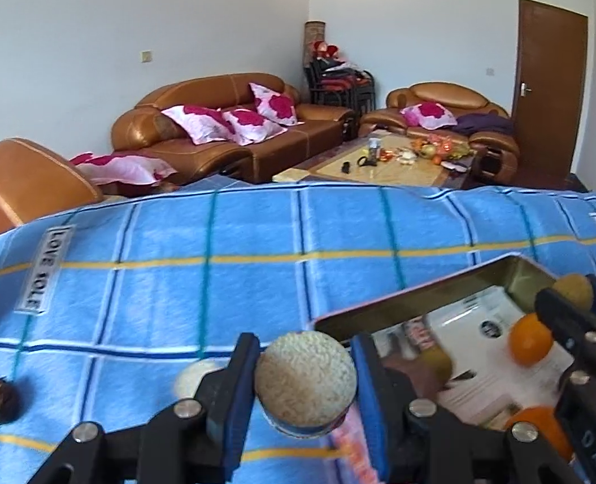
depth of the pale rough-skinned fruit at pixel (306,378)
Use m.
0.10
Depth to the spot at pixel (481,126), please. Use m.
2.83
Seen from the camera, which is farther off, the spot at pixel (302,18) or the spot at pixel (507,131)?
spot at pixel (302,18)
Can you tell if the spot at pixel (520,331) is closer to the camera than the spot at pixel (208,99)? Return a boolean.
True
Which of the spot at pixel (356,325) and the spot at pixel (542,104) is at the greater distance from the camera?
spot at pixel (542,104)
I'm wondering how far the spot at pixel (208,99) is from the pale rough-skinned fruit at pixel (306,378). Use m.
2.71
